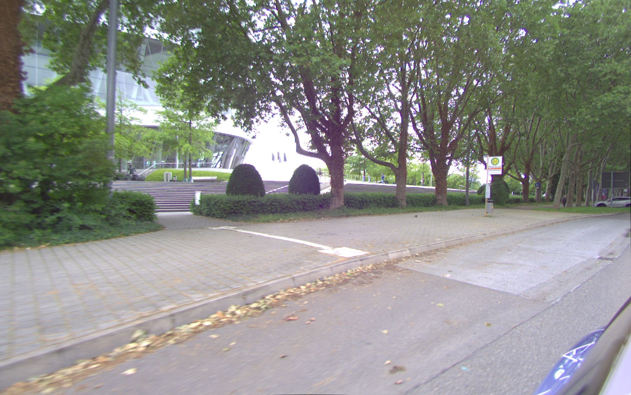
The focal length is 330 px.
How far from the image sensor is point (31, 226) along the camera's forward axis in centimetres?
815

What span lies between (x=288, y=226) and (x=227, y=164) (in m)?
69.3

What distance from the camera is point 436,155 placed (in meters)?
28.5

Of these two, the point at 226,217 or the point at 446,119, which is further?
the point at 446,119

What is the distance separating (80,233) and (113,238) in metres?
0.74

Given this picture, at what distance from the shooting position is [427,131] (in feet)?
100

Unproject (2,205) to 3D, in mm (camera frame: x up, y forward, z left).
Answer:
(-263, 7668, 7254)

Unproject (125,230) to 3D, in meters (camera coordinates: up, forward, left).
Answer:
(-0.99, 9.15, 5.20)

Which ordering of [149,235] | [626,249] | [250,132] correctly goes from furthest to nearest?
[250,132] → [626,249] → [149,235]

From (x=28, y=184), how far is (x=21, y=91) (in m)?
2.55

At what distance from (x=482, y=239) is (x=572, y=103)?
68.3ft

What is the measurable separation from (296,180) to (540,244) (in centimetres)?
1247

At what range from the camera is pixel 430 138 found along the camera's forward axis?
1027 inches

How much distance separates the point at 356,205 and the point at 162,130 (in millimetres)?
21909

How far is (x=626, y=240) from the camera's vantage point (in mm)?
11551

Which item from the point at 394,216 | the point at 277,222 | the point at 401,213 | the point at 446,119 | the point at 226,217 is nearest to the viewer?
the point at 277,222

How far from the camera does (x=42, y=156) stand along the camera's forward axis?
8792 mm

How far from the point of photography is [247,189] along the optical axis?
1630 cm

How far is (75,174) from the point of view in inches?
338

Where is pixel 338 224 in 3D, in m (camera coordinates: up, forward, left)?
(-1.14, 12.38, -1.06)

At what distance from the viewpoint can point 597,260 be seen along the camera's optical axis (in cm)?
790

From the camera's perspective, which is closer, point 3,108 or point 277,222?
point 3,108

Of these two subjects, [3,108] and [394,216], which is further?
[394,216]
